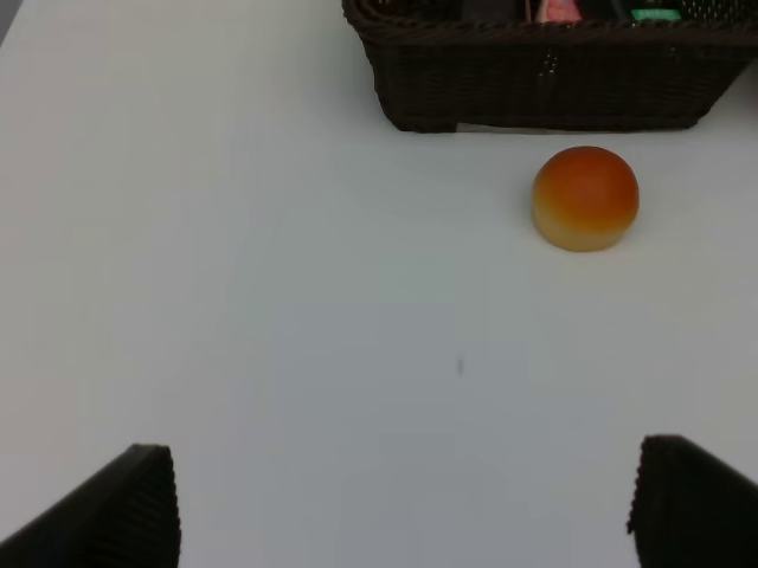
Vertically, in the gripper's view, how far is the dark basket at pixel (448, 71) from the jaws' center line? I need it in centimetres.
Up 2.2 cm.

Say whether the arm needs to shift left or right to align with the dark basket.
Right.

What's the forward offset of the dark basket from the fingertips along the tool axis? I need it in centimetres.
38.1 cm.

